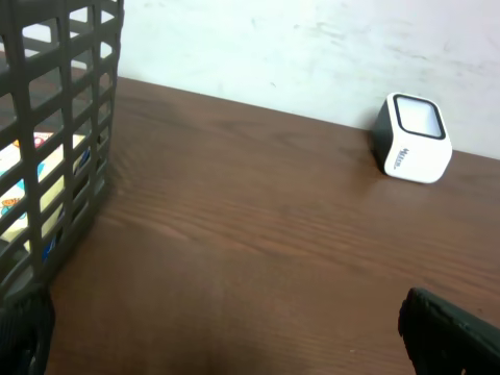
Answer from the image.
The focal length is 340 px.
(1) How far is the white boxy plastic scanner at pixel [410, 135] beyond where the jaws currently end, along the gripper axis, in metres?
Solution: Approx. 0.368 m
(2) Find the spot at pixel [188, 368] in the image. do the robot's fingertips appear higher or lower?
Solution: Higher
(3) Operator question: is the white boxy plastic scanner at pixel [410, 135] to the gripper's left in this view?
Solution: No
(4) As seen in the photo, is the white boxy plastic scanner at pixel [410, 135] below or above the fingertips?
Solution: Above
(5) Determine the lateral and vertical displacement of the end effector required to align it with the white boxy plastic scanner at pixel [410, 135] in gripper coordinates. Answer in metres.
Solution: 0.236 m to the right / 0.064 m down
